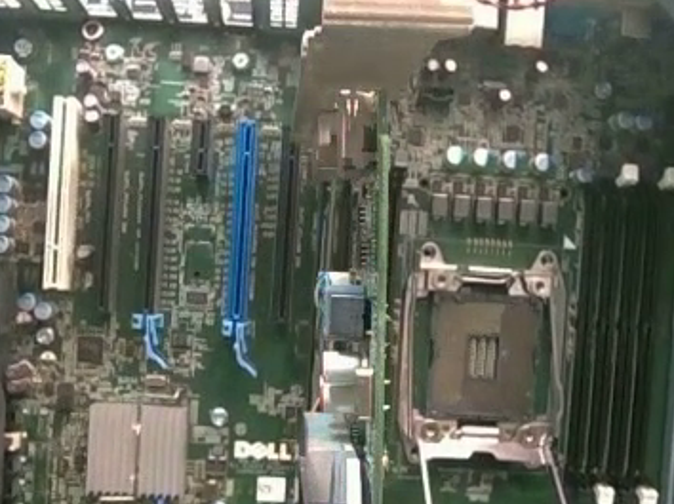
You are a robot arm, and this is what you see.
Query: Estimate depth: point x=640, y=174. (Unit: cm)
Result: ~35.6 cm
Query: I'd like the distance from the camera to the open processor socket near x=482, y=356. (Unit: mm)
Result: ~353 mm
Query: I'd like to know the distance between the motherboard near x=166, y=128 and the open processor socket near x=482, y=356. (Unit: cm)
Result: ~18.0 cm
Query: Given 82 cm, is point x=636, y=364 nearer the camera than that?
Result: Yes
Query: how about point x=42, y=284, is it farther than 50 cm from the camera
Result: No
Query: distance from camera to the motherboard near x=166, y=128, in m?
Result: ~0.342 m
